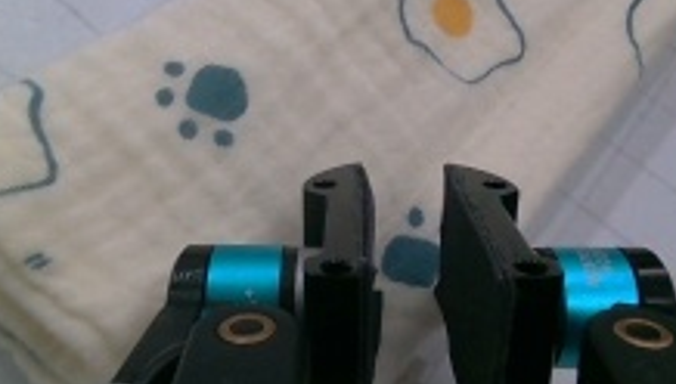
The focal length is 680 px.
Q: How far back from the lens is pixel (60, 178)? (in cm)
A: 9.0 cm
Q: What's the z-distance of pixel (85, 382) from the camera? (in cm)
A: 8.3 cm
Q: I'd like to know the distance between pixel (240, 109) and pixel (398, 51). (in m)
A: 0.032 m
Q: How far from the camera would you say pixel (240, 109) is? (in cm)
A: 10.2 cm
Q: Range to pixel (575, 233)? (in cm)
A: 13.1 cm
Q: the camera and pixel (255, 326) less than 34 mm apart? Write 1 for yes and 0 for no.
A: 0
